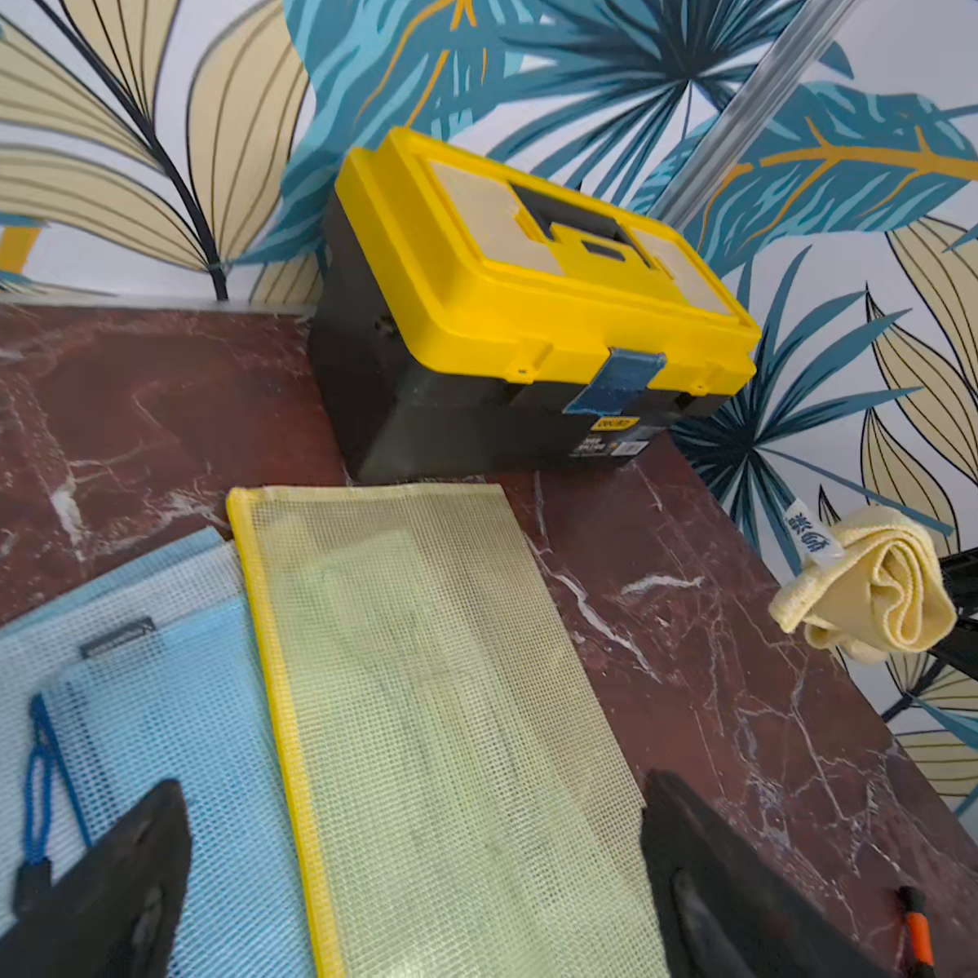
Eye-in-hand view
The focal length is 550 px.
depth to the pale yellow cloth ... 10 in
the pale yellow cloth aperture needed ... 2 in
